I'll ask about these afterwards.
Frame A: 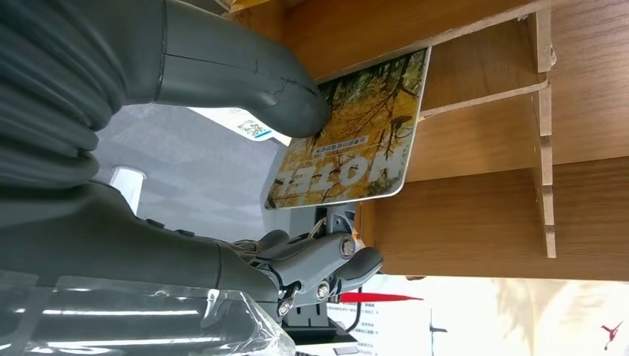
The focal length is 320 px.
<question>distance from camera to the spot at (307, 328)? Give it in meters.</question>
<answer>1.0</answer>
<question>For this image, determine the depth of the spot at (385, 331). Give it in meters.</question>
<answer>4.8</answer>
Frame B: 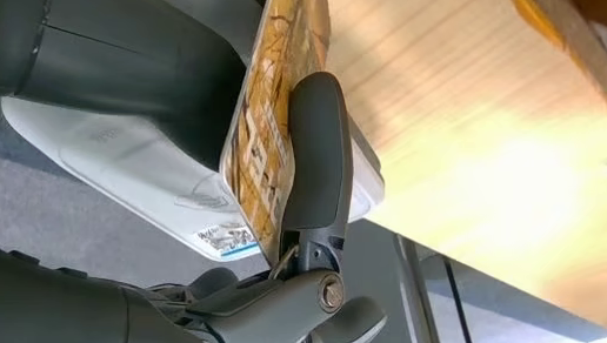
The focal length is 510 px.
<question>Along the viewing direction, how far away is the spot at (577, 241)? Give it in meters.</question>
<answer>0.3</answer>
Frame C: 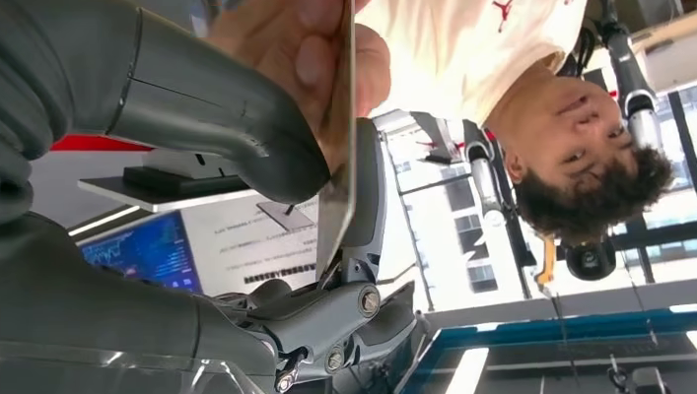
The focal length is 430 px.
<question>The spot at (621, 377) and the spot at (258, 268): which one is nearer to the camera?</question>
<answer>spot at (621, 377)</answer>
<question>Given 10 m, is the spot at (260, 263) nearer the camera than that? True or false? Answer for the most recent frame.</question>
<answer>True.</answer>
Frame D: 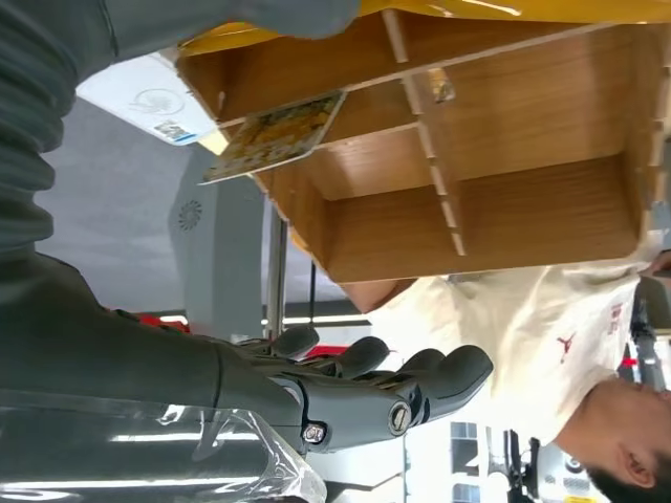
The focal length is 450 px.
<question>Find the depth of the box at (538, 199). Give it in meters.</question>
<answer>0.3</answer>
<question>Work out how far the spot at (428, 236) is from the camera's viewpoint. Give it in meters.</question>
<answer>0.3</answer>
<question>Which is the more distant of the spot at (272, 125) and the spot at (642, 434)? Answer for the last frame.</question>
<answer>spot at (642, 434)</answer>
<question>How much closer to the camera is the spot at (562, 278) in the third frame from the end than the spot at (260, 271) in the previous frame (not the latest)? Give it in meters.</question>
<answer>5.5</answer>
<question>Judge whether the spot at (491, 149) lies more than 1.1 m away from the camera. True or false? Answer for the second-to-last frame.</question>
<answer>True.</answer>
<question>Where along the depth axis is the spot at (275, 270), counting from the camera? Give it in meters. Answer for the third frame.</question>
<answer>5.8</answer>
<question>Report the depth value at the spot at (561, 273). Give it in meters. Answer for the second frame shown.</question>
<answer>0.4</answer>
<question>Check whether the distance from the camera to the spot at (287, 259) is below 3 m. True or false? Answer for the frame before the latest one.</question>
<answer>False.</answer>
